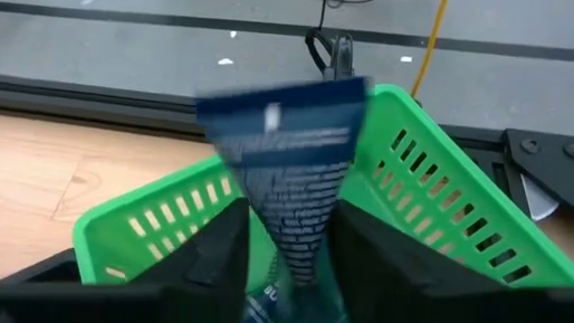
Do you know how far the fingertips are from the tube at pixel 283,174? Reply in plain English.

The straight-line distance between the gripper tips and the tube at pixel 283,174 is 30 mm.

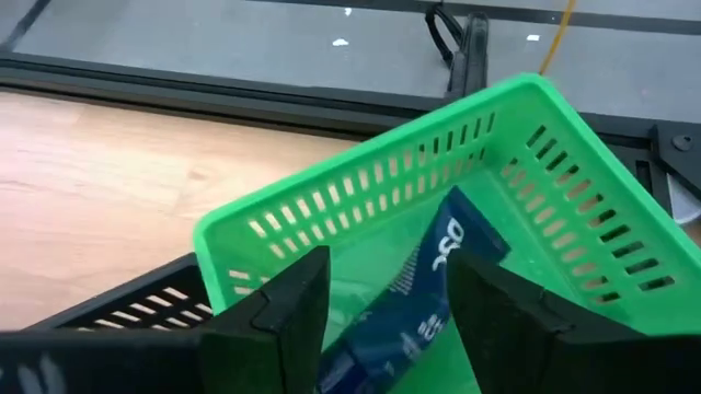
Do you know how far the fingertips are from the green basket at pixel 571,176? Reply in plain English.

The straight-line distance between the gripper tips and the green basket at pixel 571,176 is 97 mm.

